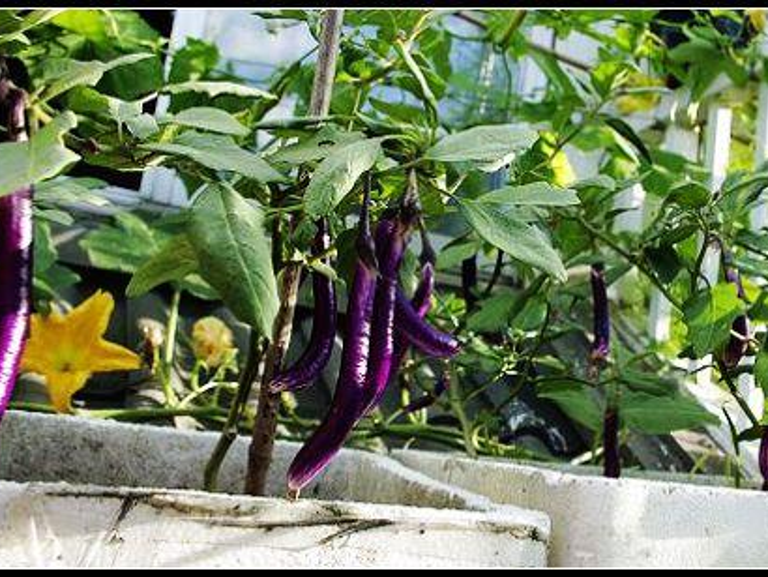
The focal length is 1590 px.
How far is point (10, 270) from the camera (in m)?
1.16
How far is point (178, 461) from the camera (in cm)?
175.2
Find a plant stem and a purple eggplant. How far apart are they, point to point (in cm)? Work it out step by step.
Plant stem: pixel (287, 280), depth ~ 144.5 cm
Purple eggplant: pixel (0, 321), depth ~ 115.3 cm
Gap in the image plane ~ 17.0 cm
Depth gap = 144.5 - 115.3 = 29.2 cm
Straight-line distance = sqrt(gap in the image plane**2 + depth gap**2) = sqrt(17.0**2 + 29.2**2) = 33.8 cm
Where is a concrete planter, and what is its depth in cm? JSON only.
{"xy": [725, 519], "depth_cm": 160.6}
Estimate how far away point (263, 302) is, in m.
1.16
